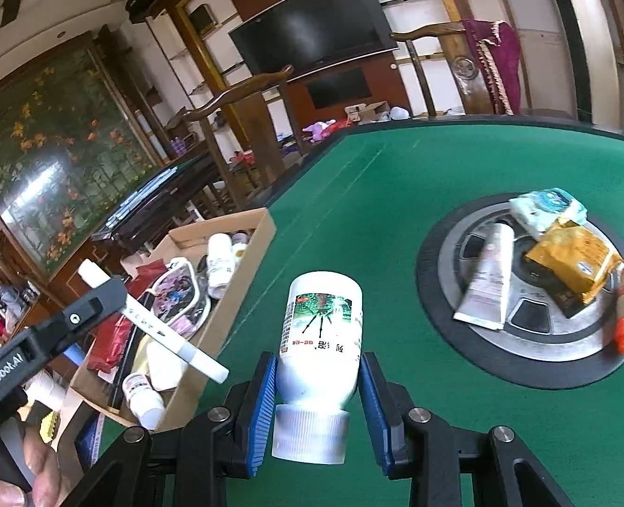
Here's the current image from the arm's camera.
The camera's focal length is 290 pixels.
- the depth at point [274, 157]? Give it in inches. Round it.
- 39 inches
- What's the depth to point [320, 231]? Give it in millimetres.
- 359 millimetres
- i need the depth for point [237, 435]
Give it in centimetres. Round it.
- 7 centimetres
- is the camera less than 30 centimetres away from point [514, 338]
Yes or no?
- yes
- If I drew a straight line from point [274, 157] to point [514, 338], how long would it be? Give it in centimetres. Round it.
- 96 centimetres
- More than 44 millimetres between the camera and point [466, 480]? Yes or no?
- yes
